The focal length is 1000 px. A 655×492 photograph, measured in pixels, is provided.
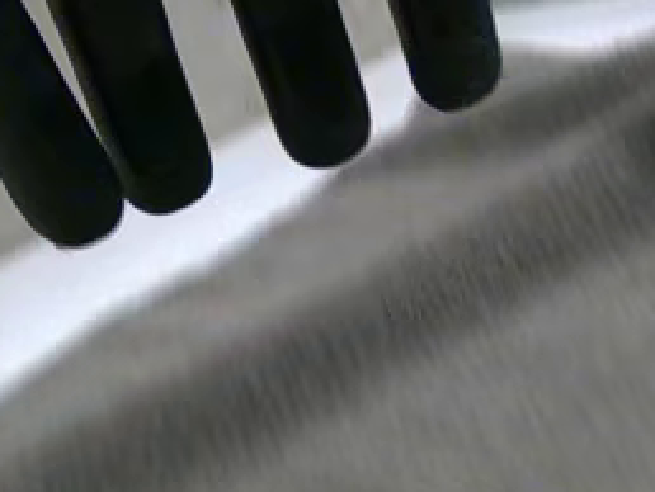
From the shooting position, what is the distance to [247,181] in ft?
1.97

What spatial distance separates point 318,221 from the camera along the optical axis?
1.407ft

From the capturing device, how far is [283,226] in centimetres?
43.7

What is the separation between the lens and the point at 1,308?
0.55 meters

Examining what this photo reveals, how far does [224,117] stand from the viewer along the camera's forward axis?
79.6cm

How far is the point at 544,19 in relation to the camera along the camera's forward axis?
0.69m

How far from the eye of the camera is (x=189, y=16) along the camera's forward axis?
2.533ft

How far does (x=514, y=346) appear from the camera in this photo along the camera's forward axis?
266 mm
